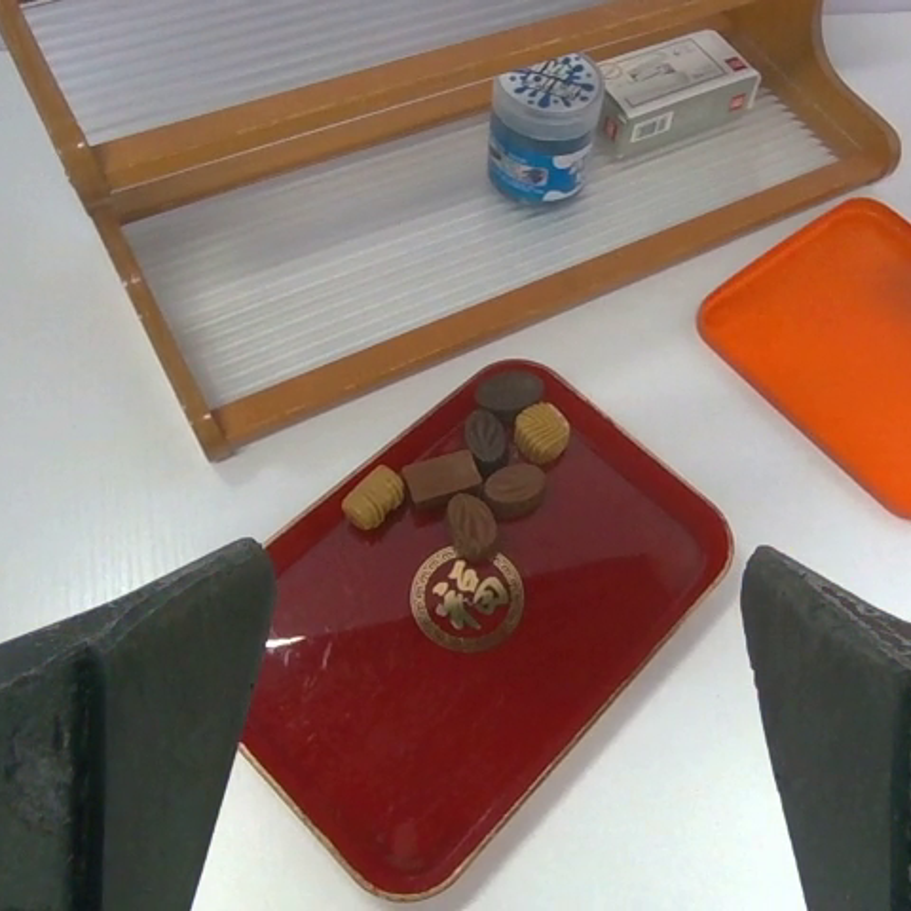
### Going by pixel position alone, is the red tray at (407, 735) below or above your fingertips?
The red tray at (407, 735) appears below the fingertips in the picture.

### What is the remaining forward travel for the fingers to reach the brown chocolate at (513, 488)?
Close to 17 centimeters.

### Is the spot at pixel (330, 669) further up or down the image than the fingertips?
The spot at pixel (330, 669) is further down in the image.

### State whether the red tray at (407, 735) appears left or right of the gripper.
For the red tray at (407, 735), it's left.

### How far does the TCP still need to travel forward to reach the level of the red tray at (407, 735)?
The red tray at (407, 735) is 6 centimeters ahead.

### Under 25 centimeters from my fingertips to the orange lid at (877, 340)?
No.

